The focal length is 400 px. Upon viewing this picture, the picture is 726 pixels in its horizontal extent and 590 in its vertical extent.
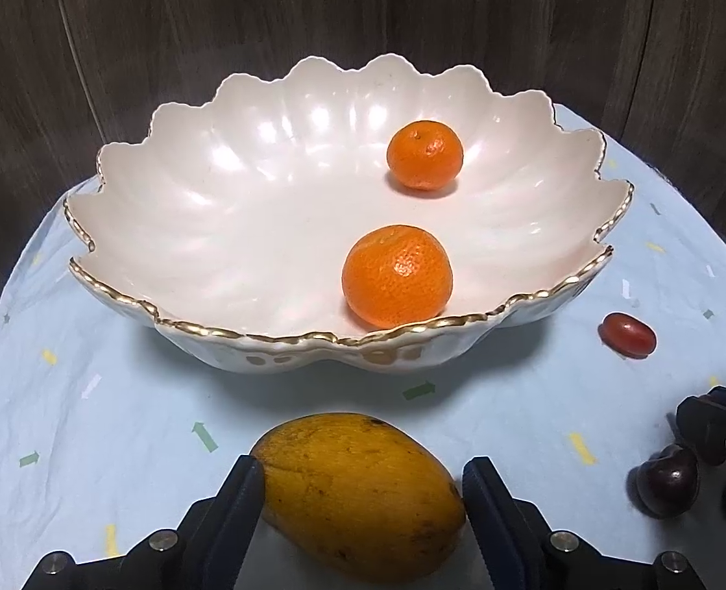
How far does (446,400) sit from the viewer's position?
0.15 m

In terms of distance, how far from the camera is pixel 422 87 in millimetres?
275

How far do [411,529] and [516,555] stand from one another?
3.4cm

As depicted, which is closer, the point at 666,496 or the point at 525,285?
the point at 666,496

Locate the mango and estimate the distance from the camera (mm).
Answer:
[362,498], 96 mm

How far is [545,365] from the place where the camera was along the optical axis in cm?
16.2

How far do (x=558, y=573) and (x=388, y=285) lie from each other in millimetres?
110

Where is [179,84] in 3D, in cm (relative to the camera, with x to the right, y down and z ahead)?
(-21.0, -25.7, 38.7)

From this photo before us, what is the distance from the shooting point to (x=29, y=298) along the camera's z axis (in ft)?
0.66

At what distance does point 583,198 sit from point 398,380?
0.418ft

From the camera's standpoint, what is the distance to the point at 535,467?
0.13m

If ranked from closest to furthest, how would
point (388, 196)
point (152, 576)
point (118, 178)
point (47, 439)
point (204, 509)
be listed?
point (152, 576) → point (204, 509) → point (47, 439) → point (118, 178) → point (388, 196)

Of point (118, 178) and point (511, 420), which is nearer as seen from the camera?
point (511, 420)

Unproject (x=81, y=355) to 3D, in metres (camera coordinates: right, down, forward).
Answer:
(-0.149, 0.025, 0.172)

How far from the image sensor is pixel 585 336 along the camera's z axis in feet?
0.56

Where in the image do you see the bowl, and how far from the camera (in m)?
(531, 115), 0.229 m

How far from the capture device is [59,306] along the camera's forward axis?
0.20 meters

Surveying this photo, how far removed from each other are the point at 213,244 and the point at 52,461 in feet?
0.47

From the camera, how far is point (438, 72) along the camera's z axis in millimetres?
524
